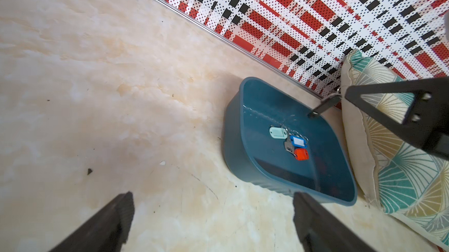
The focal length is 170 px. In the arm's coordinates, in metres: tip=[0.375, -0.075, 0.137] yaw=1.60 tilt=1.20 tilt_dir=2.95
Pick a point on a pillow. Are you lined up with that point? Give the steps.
Pillow: at (407, 180)
Spot straight below the gripper: (152, 225)
Gap right in the picture ≈ 0.407 m
Gap up in the picture ≈ 0.071 m
Picture right, in the arm's axes = (cos(yaw), sin(yaw)) = (cos(1.60), sin(1.60)) = (-0.029, 1.000)
Picture up, in the arm's axes = (-sin(yaw), cos(yaw)) = (-1.000, -0.029)
Move = gap right × picture right + gap up × picture up = 0.407 × (-0.029, 1.000) + 0.071 × (-1.000, -0.029) = (-0.083, 0.405) m
Goal = tip + move = (0.375, -0.075) + (-0.083, 0.405) = (0.292, 0.330) m
Length of the move = √((-0.083)² + 0.405²) = 0.413 m
Lined up (within 0.02 m)? 0.413 ≥ 0.02, so no
